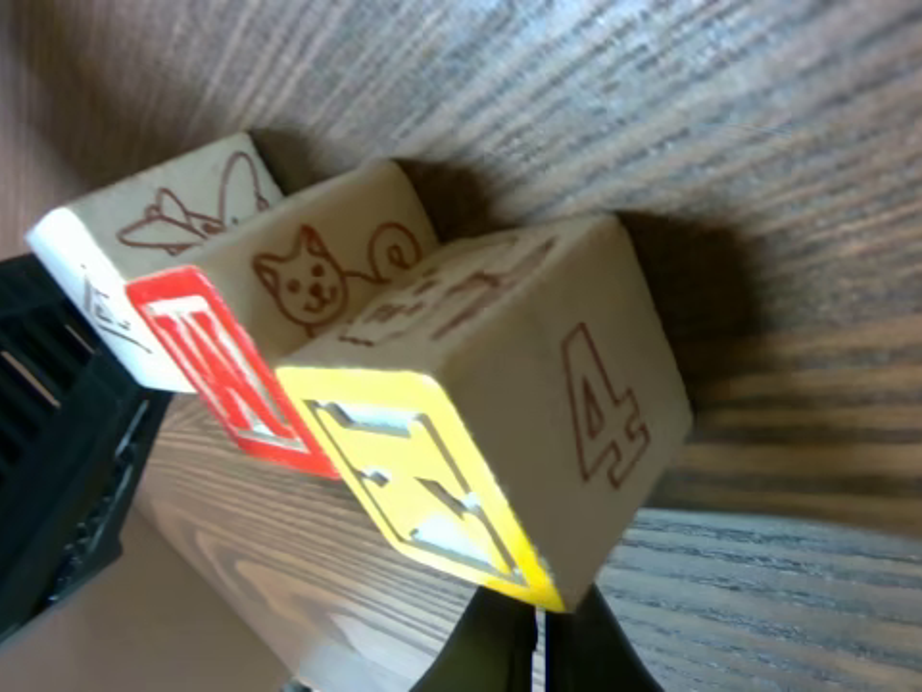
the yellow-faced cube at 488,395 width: 4.0 centimetres
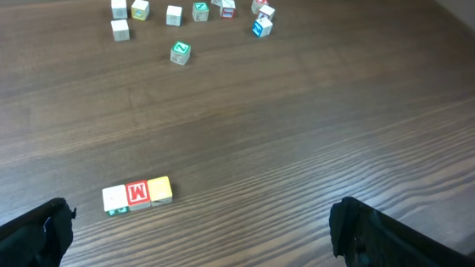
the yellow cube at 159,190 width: 3.0 centimetres
